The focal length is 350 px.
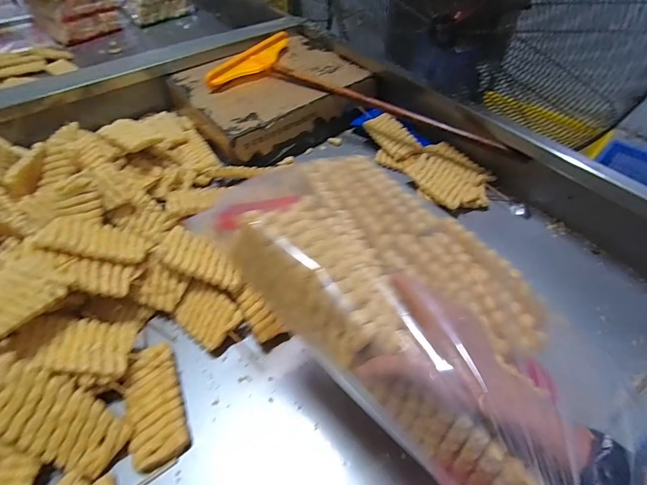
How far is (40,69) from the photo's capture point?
127.7cm

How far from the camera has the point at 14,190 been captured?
0.655 meters

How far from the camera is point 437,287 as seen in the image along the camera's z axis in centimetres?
37.2

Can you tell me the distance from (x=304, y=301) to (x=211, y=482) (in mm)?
294

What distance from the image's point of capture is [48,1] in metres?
1.334

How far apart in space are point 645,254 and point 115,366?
0.830 m

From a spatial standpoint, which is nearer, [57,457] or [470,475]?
[470,475]

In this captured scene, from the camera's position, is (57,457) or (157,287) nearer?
(57,457)

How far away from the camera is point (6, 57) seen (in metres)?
1.302

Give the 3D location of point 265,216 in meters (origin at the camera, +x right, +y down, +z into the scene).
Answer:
(-0.056, -0.025, 0.341)

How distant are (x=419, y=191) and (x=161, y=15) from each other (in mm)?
1519

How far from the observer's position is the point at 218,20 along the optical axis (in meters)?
1.552

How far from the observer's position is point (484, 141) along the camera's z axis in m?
0.703

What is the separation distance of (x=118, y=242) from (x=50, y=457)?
0.971 ft

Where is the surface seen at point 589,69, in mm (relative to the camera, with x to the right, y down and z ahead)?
(500, -325, 653)

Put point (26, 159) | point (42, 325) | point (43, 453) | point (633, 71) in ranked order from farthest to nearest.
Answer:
point (26, 159), point (633, 71), point (42, 325), point (43, 453)

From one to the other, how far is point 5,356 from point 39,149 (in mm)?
466

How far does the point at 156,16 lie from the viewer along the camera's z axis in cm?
156.0

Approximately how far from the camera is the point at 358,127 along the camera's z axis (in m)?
0.913

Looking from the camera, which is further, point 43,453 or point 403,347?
point 43,453

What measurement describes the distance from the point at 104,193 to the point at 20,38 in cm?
151.6

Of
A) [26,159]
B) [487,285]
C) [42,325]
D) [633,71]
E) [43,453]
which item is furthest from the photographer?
[26,159]

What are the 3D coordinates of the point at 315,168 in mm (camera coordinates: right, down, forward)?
(-10, -94, 451)
